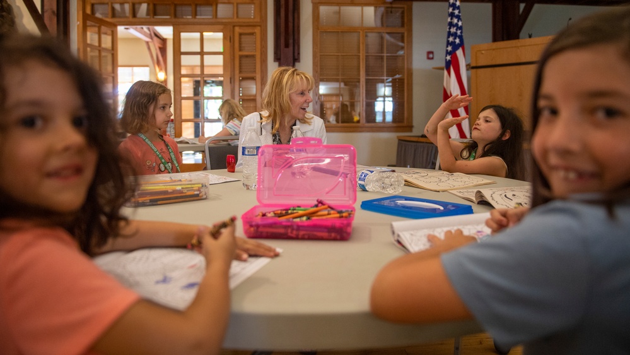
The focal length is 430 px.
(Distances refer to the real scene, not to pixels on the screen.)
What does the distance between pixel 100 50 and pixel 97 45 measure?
0.30ft

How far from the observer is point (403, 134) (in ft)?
21.2

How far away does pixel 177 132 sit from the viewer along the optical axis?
6375mm

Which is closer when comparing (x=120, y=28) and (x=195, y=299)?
(x=195, y=299)

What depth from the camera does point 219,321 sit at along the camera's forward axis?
515 mm

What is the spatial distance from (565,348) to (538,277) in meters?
0.14

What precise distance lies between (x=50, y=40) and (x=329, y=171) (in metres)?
0.80

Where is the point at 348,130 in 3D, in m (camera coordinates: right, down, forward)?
(0.49, -0.69, 6.37)

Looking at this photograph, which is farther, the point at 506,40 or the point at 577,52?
the point at 506,40

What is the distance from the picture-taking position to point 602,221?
0.44 m

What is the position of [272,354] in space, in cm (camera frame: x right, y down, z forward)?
(-17, 72, 177)

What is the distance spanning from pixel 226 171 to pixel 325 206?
1.30m

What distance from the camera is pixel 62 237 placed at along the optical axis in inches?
21.2

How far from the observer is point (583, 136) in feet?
1.61

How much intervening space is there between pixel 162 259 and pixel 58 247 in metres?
0.24

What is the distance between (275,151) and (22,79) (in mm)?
796

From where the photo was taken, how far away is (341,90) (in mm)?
6297

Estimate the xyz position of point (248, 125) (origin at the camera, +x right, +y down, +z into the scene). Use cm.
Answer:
(-43, -33, 279)

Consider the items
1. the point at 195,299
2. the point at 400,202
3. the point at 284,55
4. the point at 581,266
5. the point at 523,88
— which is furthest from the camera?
the point at 284,55

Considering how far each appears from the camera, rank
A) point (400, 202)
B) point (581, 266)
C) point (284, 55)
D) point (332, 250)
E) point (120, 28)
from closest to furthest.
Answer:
point (581, 266) → point (332, 250) → point (400, 202) → point (284, 55) → point (120, 28)

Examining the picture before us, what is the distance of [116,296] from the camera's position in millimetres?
478

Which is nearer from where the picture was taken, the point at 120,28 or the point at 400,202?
the point at 400,202

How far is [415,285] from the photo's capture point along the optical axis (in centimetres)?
52
